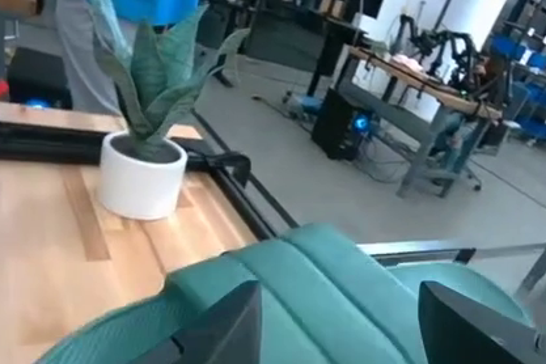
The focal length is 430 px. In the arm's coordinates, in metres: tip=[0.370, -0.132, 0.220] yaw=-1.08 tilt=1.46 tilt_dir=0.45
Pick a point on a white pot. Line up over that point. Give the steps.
White pot: pixel (143, 168)
Going straight down, the gripper lands: below the image
Offset right in the image ≈ -0.157 m
Offset up in the image ≈ 0.365 m
Image right, in the arm's axes = (cos(yaw), sin(yaw)) = (cos(-1.08), sin(-1.08)) = (0.471, -0.882)
Image up, in the arm's axes = (-sin(yaw), cos(yaw)) = (0.882, 0.471)
Move = offset right * image right + offset up * image up = -0.157 * (0.471, -0.882) + 0.365 * (0.882, 0.471) = (0.248, 0.310) m
New position = tip + move = (0.370, -0.132) + (0.248, 0.310) = (0.618, 0.178) m
Distance to move = sqrt(0.248^2 + 0.310^2) = 0.397 m
Lined up to begin with (within 0.02 m)? 0.397 >= 0.02, so no
